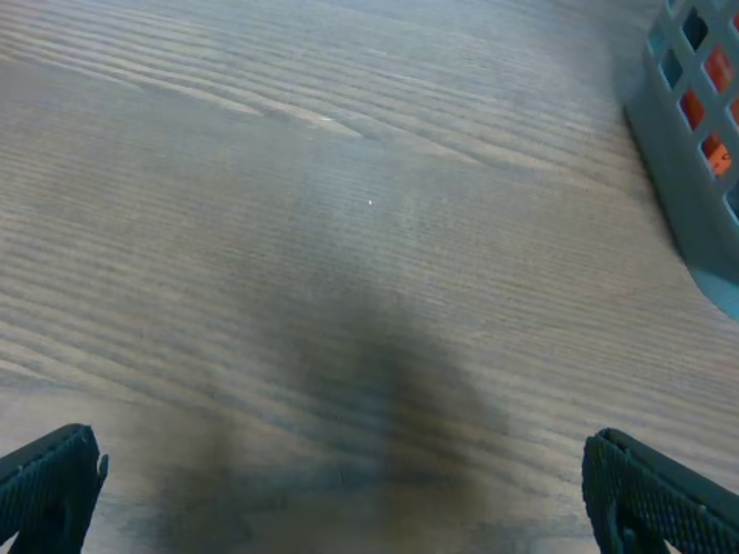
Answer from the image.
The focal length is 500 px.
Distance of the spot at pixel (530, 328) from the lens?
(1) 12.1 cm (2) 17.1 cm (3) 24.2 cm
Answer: (3) 24.2 cm
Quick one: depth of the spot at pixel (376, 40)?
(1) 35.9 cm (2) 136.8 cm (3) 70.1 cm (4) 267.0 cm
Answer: (1) 35.9 cm
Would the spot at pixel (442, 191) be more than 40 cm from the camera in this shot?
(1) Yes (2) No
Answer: (2) No
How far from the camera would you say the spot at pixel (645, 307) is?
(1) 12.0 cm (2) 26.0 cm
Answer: (2) 26.0 cm
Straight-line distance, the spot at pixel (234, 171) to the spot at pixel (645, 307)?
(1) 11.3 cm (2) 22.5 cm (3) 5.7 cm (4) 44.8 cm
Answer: (2) 22.5 cm
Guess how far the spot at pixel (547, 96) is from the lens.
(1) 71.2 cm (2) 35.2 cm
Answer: (2) 35.2 cm
